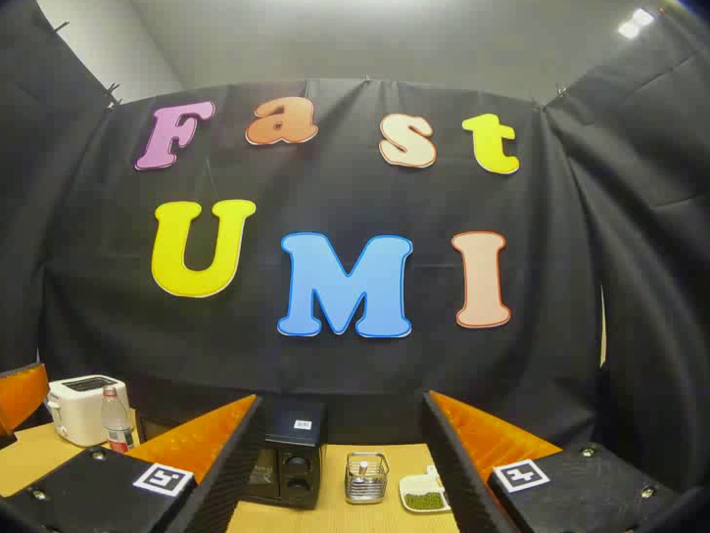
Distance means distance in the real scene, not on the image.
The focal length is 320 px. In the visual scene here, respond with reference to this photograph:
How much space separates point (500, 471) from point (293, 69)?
8.545 feet

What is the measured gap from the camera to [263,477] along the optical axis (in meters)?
0.394

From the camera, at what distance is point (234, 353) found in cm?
74.2

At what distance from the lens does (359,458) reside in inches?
19.43

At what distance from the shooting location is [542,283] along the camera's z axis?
2.507 ft

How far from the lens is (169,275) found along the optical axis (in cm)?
77.6

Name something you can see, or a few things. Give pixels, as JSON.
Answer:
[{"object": "wire-framed glass jar", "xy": [367, 478]}, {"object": "white toaster", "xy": [86, 408]}]

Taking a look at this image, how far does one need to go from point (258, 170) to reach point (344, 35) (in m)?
1.666

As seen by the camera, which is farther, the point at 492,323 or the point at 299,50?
the point at 299,50

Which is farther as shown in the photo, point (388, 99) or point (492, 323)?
point (388, 99)

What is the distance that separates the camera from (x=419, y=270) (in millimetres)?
785

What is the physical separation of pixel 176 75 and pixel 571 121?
2.746 meters

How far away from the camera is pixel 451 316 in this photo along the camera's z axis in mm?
757

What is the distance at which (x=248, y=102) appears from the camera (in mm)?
940

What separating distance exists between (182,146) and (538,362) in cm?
132.2

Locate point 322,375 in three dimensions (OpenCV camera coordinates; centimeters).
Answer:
(-7.7, 30.5, 73.2)

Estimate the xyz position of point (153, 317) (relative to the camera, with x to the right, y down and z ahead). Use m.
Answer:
(-0.568, 0.166, 0.751)

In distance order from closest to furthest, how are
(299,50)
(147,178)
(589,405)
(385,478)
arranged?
(385,478)
(589,405)
(147,178)
(299,50)
